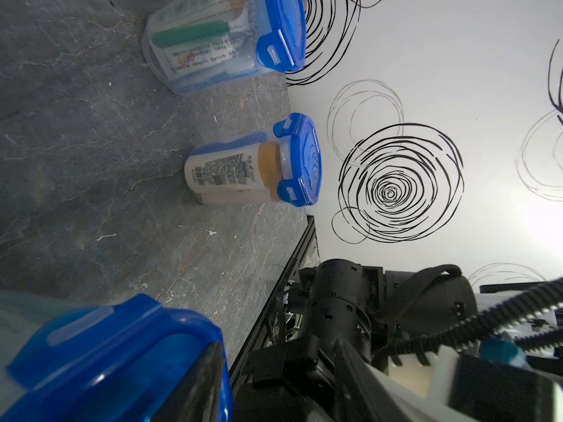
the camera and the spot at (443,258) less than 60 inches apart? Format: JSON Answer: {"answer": true}
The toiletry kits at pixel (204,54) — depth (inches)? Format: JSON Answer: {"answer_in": 8.5}
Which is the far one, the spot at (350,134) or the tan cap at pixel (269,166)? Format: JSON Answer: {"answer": "spot at (350,134)"}
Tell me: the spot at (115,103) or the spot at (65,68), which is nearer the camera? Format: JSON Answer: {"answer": "spot at (65,68)"}
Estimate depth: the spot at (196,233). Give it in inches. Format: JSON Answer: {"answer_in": 11.5}
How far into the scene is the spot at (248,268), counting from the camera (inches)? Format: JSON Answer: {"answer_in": 15.8}
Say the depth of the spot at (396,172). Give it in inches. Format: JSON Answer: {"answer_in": 25.5}
